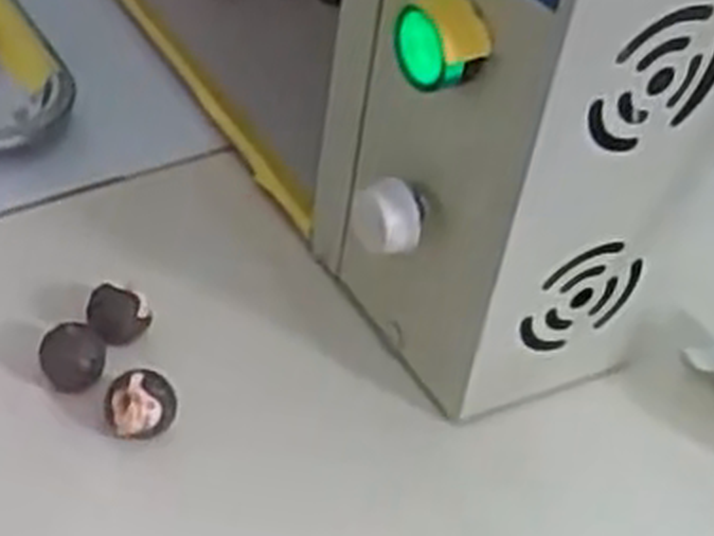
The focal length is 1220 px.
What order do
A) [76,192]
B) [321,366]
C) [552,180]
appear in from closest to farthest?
[552,180]
[321,366]
[76,192]

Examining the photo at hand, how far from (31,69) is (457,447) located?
0.283m

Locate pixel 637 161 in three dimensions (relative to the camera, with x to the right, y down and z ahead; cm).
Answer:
(8.7, -3.3, 41.7)

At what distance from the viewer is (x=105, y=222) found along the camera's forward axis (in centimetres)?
54.1

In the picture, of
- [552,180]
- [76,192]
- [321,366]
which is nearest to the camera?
[552,180]

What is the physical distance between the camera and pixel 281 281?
51.8 centimetres

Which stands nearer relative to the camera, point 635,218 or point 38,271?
point 635,218

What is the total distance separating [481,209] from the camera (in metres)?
0.430

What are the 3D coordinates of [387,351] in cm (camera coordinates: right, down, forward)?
(1.0, 3.3, 49.1)

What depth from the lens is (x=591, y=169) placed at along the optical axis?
40.9cm

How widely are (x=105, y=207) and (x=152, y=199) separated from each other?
0.072 feet

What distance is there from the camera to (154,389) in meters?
0.437

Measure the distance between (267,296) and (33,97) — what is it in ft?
0.533

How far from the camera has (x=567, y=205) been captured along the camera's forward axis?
41.6 centimetres

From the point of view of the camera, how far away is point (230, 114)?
58.0 centimetres

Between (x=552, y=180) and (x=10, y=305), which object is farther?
(x=10, y=305)

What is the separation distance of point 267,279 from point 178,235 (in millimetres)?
47

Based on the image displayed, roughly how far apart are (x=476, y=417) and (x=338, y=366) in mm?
56

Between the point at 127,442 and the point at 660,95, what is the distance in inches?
8.39

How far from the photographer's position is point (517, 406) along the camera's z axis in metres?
0.476

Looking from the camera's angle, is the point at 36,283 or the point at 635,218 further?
the point at 36,283

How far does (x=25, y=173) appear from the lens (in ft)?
1.798

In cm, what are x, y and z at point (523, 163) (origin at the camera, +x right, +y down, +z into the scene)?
(5.0, -3.2, 40.1)
